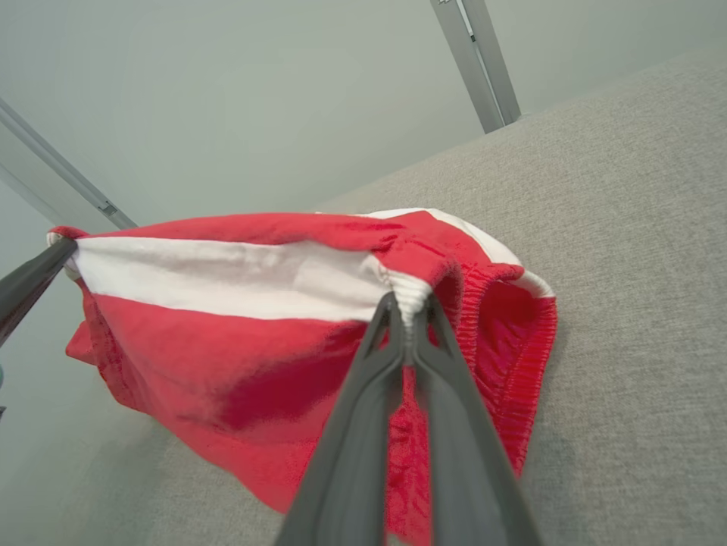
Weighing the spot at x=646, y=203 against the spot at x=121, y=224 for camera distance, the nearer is the spot at x=646, y=203.
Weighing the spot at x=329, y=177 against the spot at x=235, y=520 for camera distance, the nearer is the spot at x=235, y=520.
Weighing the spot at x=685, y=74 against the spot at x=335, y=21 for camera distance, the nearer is the spot at x=685, y=74.
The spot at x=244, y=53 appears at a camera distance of 707 millimetres.
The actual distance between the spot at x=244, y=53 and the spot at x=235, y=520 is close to 754 millimetres.
